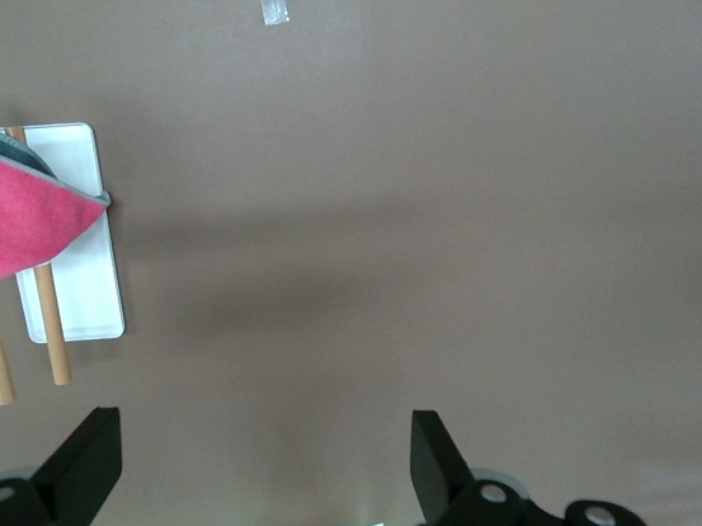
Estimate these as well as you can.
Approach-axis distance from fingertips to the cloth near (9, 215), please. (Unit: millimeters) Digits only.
238
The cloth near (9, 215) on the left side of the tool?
yes
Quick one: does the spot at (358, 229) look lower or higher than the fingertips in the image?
higher
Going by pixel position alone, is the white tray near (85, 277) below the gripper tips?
no
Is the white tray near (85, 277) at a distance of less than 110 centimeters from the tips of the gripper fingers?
yes
